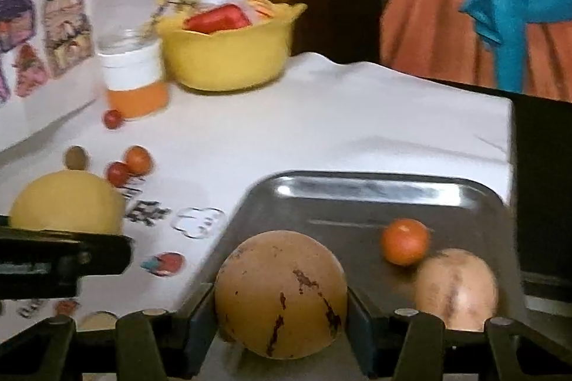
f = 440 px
Query: Wider than 3 in? I mean the small orange fruit at pixel (405, 240). Reply YES or NO.
Result: NO.
Query: Need depth of the paler fruit at pixel (456, 289) from the camera. A rough figure will do.
Result: 8 in.
Query: Planning a pinch grasp: is the speckled tan fruit at pixel (280, 293) narrower than the 3 in finger gap? Reply YES or NO.
Result: YES.
Query: Can you tell how far the speckled tan fruit at pixel (280, 293) is from the camera? A rough figure will do.
Result: 5 in.
Query: what is distance of the small orange fruit at pixel (405, 240) to the camera
A rough figure will do.
Result: 11 in.
